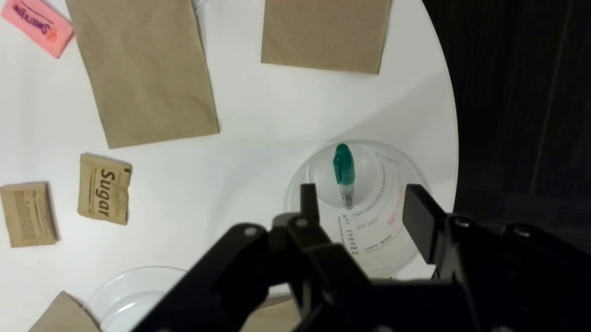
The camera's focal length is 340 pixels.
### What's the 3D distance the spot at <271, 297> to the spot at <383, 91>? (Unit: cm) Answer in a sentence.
The vector from the spot at <271, 297> to the spot at <383, 91> has a length of 22.7 cm.

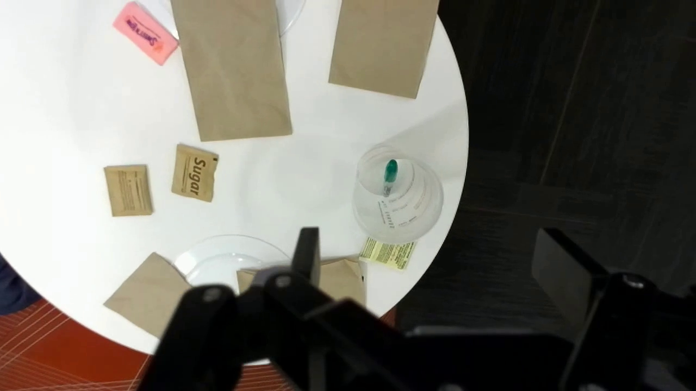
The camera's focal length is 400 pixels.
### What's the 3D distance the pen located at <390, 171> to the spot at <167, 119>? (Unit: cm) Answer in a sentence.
The vector from the pen located at <390, 171> to the spot at <167, 119> has a length of 26.6 cm.

